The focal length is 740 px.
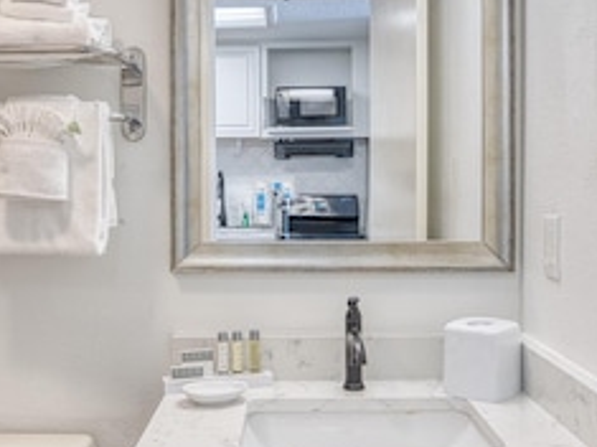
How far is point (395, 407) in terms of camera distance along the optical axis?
1.61 m

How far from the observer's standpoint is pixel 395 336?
174 centimetres

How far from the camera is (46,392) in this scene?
5.62ft

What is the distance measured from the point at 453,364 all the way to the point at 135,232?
2.53 ft

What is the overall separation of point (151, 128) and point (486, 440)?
0.98 meters

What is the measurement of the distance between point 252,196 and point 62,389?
639mm

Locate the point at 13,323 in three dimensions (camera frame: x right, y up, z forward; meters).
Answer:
(-0.68, -0.24, 1.71)

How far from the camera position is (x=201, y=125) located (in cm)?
170

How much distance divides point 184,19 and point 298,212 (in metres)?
0.52

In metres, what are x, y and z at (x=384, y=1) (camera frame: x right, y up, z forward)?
(0.19, 0.51, 1.72)

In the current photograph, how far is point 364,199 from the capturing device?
174 centimetres

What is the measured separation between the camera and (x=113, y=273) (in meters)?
1.71

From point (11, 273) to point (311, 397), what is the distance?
751 millimetres

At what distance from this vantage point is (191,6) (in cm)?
168

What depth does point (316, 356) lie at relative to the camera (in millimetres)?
1730

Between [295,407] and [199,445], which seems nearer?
[199,445]

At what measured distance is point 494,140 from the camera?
67.2 inches

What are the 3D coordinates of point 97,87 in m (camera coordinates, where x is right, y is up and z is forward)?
(-0.47, 0.32, 1.70)

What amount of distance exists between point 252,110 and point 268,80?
0.08 metres

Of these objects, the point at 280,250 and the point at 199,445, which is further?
the point at 280,250
